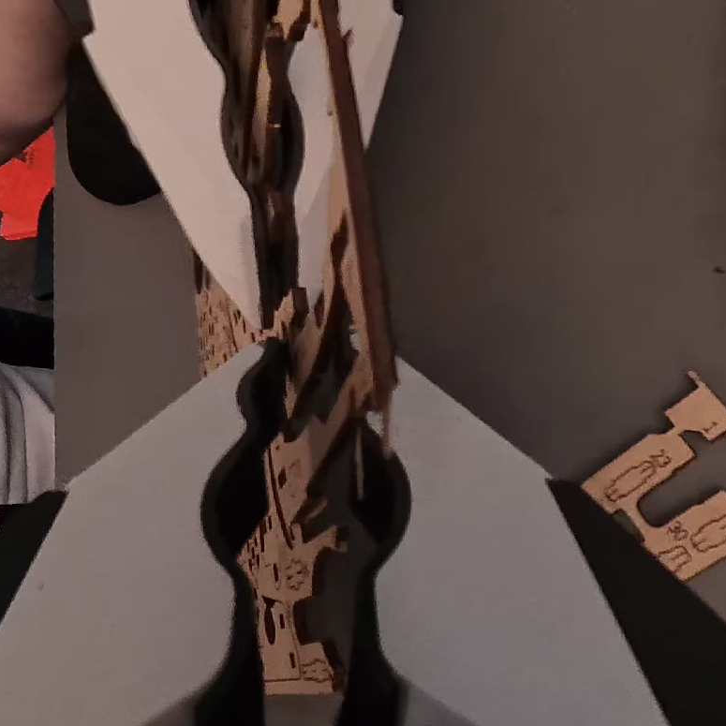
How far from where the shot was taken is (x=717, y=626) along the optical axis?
7.8cm

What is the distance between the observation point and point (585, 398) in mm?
181

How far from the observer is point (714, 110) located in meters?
0.178

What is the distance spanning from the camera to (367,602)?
3.08 inches

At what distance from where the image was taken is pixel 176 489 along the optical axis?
9.3 cm

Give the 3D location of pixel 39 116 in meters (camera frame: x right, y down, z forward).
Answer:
(-0.166, -0.124, 0.382)

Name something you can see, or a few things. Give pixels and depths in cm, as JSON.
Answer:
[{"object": "spent wooden offcut", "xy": [688, 488], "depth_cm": 16.4}]

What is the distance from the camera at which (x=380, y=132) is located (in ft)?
0.791

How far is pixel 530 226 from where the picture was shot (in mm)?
200

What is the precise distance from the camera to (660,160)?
183 millimetres
